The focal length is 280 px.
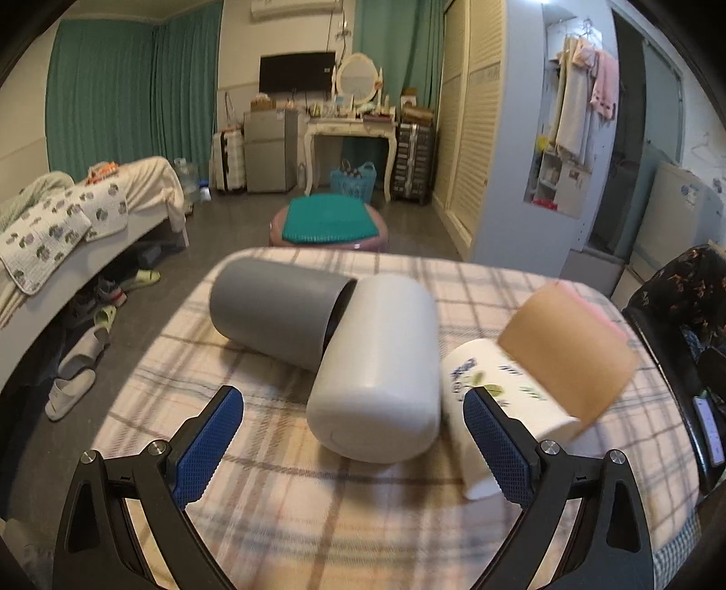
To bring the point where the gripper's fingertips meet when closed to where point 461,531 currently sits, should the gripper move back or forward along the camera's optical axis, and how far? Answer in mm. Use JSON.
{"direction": "back", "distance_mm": 19}

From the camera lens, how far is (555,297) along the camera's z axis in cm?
15.1

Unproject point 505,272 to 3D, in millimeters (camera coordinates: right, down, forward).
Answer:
(207, -52, 339)

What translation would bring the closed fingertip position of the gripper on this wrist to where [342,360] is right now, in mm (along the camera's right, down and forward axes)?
(-5, -11, 3)

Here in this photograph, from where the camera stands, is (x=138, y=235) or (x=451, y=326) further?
(x=138, y=235)

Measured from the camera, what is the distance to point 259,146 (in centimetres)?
207.1

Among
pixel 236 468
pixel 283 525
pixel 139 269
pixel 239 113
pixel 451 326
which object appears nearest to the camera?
pixel 283 525

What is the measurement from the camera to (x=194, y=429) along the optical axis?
0.074m

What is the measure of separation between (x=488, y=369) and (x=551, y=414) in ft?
0.148

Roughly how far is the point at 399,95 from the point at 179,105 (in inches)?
96.05

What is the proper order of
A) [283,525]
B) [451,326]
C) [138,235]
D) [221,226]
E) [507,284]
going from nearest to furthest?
[283,525]
[451,326]
[507,284]
[138,235]
[221,226]

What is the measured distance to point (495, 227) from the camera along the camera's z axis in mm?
1186

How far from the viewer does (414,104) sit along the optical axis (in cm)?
196.7

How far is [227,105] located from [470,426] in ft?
10.753

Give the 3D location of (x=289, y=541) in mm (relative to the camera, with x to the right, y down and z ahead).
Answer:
(-34, 122, 108)

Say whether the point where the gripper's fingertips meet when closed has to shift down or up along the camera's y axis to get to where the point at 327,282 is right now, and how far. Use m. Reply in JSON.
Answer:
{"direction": "up", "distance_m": 0.052}

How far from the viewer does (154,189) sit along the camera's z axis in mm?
1051

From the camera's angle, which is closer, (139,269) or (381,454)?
(381,454)

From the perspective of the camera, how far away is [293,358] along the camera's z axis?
18.3 centimetres

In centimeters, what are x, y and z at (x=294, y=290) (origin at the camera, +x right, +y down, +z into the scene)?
(-3.7, -1.3, 17.2)

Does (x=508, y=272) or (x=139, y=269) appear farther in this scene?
(x=139, y=269)

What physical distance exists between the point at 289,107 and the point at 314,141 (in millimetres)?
462

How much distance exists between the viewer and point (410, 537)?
11.2cm

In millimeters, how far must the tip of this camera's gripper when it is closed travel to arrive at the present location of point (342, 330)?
33

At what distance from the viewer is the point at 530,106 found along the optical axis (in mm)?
793

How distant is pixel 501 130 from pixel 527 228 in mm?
507

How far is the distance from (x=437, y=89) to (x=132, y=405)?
112.74 inches
